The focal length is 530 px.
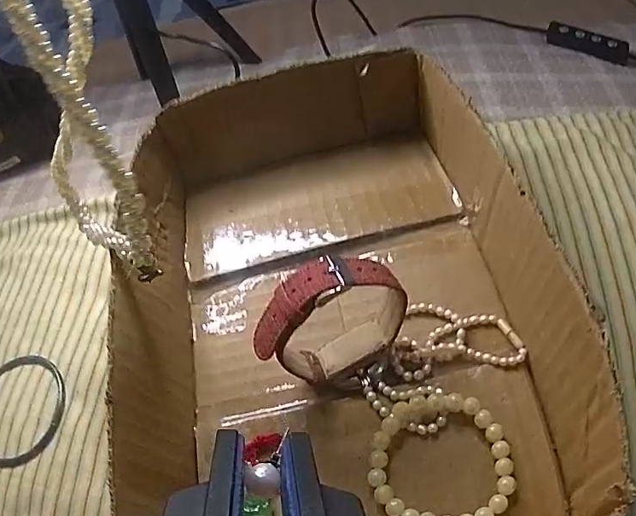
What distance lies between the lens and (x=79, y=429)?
0.244 metres

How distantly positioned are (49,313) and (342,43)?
310 millimetres

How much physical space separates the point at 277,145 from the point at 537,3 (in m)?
0.306

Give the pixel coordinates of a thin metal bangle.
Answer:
[19, 410]

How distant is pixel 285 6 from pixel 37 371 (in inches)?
15.94

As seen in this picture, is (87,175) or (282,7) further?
(282,7)

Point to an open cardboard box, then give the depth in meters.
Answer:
(539, 235), 0.198 meters

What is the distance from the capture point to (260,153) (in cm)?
31.8

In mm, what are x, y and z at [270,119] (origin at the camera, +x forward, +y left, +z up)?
(305, 27, 82)

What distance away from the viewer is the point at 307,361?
0.753 ft

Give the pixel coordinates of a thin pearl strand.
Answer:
(463, 342)

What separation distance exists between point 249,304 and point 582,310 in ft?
0.531

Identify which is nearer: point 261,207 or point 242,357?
point 242,357

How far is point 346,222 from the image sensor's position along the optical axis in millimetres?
284

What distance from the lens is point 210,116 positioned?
29.5cm

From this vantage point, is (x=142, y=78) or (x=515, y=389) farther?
(x=142, y=78)

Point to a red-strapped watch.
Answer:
[326,312]

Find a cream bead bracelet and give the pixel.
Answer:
(446,466)

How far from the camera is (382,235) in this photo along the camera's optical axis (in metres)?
0.277

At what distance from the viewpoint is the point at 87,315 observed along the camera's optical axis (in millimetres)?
292

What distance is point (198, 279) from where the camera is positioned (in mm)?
281

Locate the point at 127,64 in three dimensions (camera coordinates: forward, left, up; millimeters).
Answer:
(476, 184, 198)
